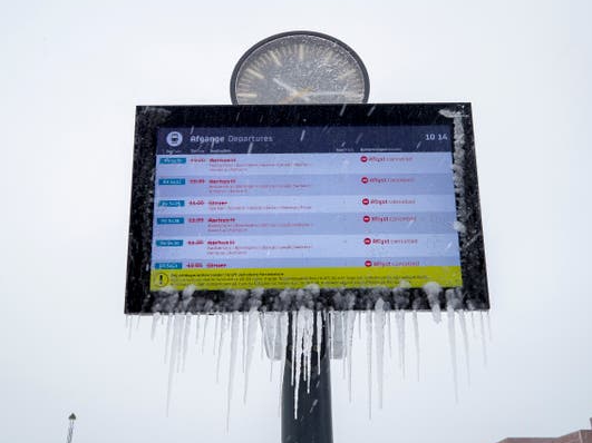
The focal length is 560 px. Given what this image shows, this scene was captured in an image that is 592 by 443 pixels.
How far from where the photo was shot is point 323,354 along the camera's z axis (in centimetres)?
289

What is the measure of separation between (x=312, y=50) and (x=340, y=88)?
0.34m

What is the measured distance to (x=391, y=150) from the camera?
9.79 feet

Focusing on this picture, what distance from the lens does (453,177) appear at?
2.93 metres

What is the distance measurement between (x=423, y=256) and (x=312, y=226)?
57 cm

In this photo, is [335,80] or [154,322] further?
[335,80]

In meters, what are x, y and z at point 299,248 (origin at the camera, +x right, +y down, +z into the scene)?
(0.02, 0.14, 2.80)

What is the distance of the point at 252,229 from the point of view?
2.83 meters

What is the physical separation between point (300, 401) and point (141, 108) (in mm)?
1803

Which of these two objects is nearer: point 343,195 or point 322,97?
point 343,195

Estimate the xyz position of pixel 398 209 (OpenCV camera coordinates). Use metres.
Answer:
(0.53, -0.06, 2.87)

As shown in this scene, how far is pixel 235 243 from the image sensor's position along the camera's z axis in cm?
280

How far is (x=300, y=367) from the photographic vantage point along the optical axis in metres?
2.91

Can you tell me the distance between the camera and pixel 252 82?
402 cm

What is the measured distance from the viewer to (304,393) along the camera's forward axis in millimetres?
2807

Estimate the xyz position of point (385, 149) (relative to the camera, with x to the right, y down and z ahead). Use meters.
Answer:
(0.48, -0.38, 2.99)

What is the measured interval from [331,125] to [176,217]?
3.16 ft

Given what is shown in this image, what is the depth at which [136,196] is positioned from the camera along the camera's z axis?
2.89 meters

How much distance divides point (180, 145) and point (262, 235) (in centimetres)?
69

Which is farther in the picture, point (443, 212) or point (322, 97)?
point (322, 97)

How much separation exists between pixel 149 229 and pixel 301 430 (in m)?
1.24
